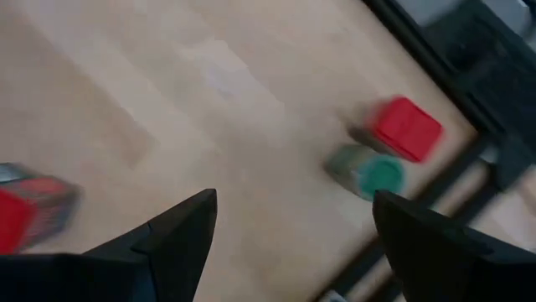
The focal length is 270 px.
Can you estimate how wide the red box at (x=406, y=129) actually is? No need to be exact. 63 mm
